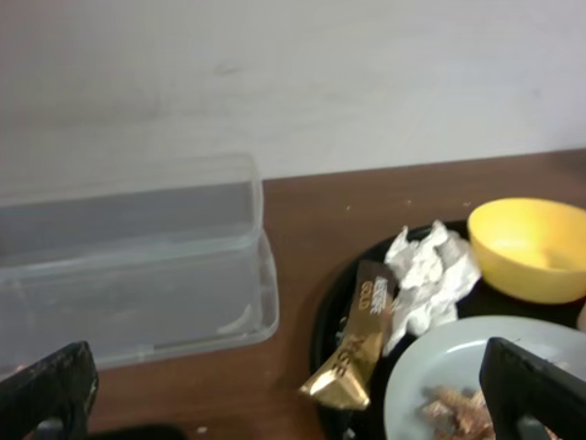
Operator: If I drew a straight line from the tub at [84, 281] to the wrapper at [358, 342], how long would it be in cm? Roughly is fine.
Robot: My estimate is 20 cm.
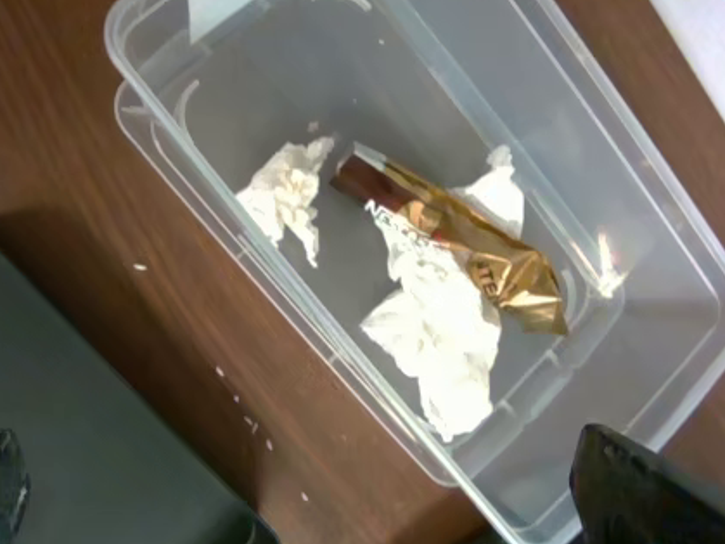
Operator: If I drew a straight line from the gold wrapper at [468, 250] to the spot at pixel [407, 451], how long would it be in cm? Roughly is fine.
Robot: My estimate is 14 cm.
